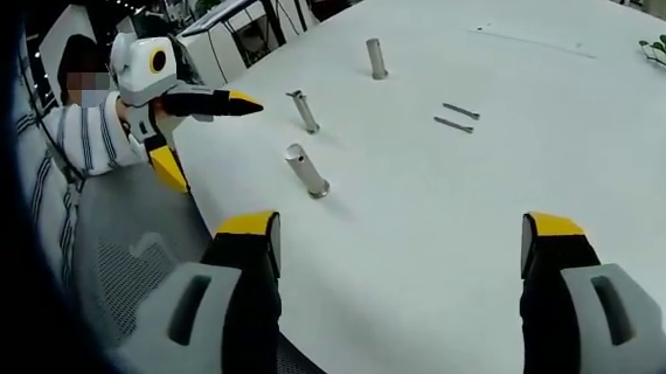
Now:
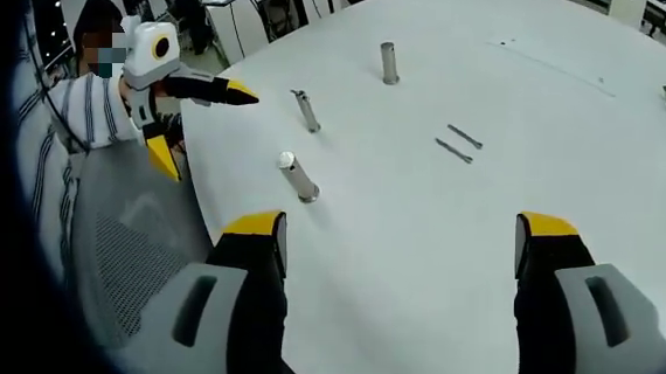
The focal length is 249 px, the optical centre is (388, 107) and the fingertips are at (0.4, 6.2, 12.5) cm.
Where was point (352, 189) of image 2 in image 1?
[361, 177]
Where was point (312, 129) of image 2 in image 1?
[311, 130]
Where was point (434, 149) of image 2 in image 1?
[433, 126]
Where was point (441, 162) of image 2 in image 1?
[442, 138]
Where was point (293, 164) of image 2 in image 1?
[302, 155]
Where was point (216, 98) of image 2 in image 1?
[219, 111]
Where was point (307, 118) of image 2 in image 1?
[306, 120]
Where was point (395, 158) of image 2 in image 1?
[398, 141]
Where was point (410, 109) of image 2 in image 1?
[404, 96]
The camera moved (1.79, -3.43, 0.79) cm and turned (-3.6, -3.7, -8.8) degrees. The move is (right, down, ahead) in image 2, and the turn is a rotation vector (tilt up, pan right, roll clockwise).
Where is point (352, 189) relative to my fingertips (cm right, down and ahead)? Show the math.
Same point in image 1: (361, 177)
Lens distortion: too large to triangulate
Depth: about 25.4 cm
Right of the camera: about -3.9 cm
Down from the camera: about 8.9 cm
From the fingertips = (right, down, depth) - fingertips = (-3.9, 8.9, 25.4) - (0.4, 6.2, 12.5) = (-4.3, 2.7, 12.9) cm
Is that point where the fingertips would close? no
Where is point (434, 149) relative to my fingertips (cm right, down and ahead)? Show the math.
Same point in image 1: (433, 126)
Lens distortion: small
Corrected for the turn = (433, 126) rotated by (3.6, 3.7, 8.8) degrees = (447, 118)
Parallax in y = 118 - 149 = -31 px
Pixels from centre = 118 - 107 = 11 px
Depth = (focal length * move down - pixels from centre * move ahead) / parallax = (249 * (-3.43) - 11 * 0.79) / (-31) = (-854.07 - 8.69) / (-31) = -862.76 / (-31) = 27.8 cm
Right of the camera = (x - centre x) * depth / focal length = (434 - 388) * 27.8 / 249 = 5.1 cm
Down from the camera = (y - centre y) * depth / focal length = (149 - 107) * 27.8 / 249 = 4.7 cm
From the fingertips = (right, down, depth) - fingertips = (5.1, 4.7, 27.8) - (0.4, 6.2, 12.5) = (4.7, -1.5, 15.3) cm
Is that point where the fingertips would close? no
